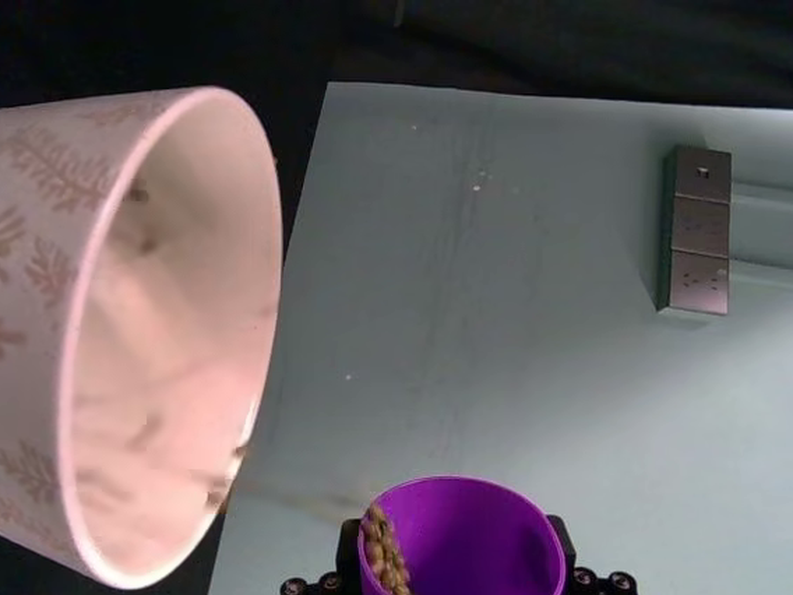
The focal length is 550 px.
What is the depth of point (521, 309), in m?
0.800
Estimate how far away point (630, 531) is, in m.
0.734
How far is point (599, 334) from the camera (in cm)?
79.4
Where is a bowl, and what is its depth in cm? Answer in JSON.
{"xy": [25, 182], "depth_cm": 10.3}
